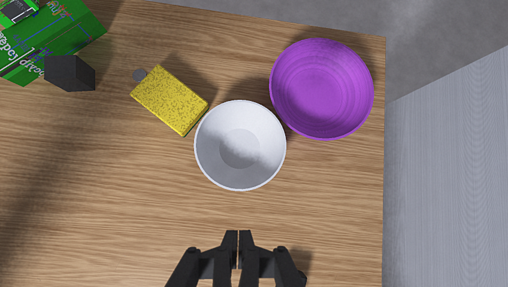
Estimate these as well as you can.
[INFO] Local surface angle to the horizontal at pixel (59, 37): 90 degrees
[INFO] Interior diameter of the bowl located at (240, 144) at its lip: 10.7 centimetres
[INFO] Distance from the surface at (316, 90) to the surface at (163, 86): 21.3 centimetres
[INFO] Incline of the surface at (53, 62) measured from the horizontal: 0 degrees
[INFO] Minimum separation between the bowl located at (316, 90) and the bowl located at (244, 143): 0.9 centimetres
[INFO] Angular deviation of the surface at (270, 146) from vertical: 40 degrees
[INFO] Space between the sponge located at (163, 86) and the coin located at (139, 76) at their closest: 1.0 centimetres
